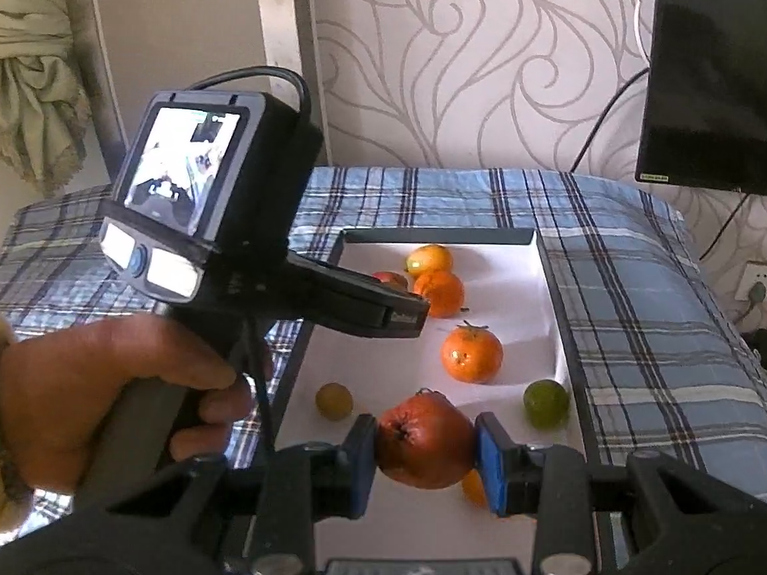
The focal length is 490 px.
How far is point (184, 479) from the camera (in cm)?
7.6
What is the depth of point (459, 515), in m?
0.244
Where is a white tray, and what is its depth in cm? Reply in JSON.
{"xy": [406, 521], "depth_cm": 24.3}
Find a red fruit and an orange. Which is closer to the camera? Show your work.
Red fruit: at (423, 440), depth ≈ 12.2 cm
Orange: at (449, 285), depth ≈ 36.4 cm
Comparison: 12.2 < 36.4
Closer: red fruit
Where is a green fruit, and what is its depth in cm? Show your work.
Location: (545, 401)
Edge pixels: (546, 379), (546, 429)
Size in the image = 429 − 379 = 50 px
Physical size ≈ 3.0 cm
Distance = focal length × physical size ÷ size in the image = 490 × 3.0 ÷ 50 = 29.4 cm
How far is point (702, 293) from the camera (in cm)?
43.8
